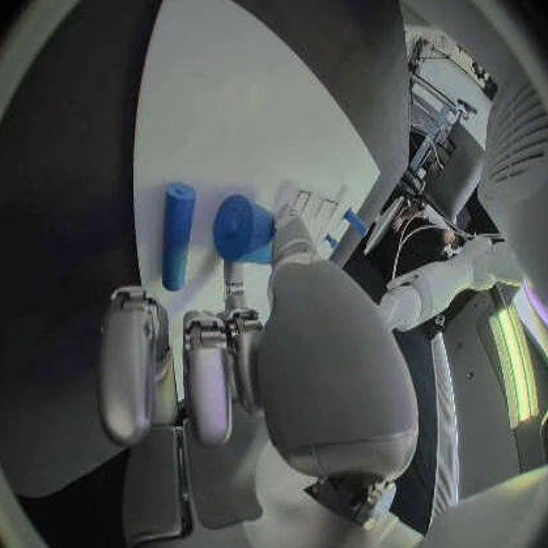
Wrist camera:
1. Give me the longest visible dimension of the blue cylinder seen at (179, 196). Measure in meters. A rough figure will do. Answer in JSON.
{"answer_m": 0.05}
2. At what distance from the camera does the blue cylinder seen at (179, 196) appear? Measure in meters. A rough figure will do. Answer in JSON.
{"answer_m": 0.07}
